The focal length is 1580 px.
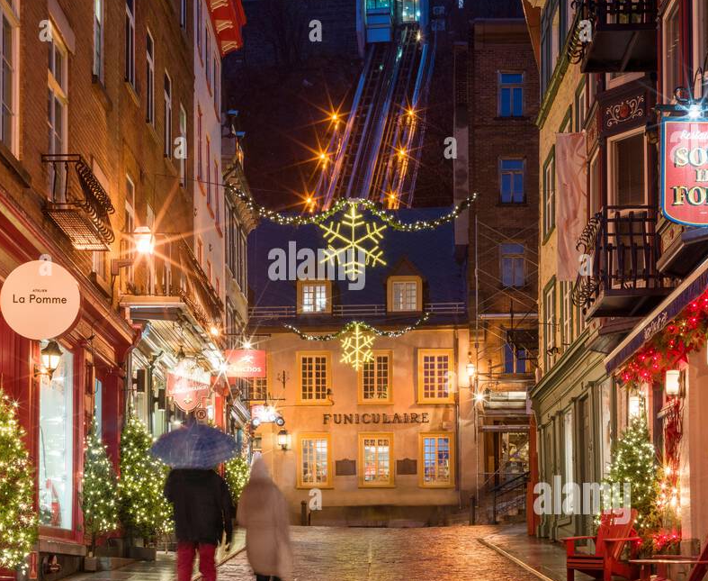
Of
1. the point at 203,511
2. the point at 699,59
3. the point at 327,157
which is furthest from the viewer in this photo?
the point at 327,157

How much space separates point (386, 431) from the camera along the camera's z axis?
5518 cm

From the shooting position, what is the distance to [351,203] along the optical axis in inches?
1571

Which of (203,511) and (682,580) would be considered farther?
(682,580)

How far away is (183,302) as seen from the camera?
83.6ft

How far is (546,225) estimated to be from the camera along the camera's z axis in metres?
35.7

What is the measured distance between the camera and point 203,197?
38.0 m

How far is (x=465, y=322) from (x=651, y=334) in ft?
123

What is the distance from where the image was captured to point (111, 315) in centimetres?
2311

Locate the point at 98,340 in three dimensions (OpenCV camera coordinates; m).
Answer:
(-3.73, 0.72, 23.01)

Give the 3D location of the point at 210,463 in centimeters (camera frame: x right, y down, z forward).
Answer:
(-124, 150, 1373)

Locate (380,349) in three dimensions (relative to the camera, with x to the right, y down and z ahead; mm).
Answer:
(954, 2103, 56080)

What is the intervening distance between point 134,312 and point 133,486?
299 cm

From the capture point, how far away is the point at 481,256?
173 ft

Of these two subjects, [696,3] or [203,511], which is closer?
[203,511]

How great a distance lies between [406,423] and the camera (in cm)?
5513

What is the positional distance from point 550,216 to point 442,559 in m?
12.0

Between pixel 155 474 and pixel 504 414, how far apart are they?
29980 mm

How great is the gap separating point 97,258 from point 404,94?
5613cm

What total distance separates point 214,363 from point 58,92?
736 inches

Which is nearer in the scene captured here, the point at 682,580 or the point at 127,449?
the point at 682,580

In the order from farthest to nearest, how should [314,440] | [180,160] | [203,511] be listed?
[314,440] → [180,160] → [203,511]

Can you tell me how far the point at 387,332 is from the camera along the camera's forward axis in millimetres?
53404
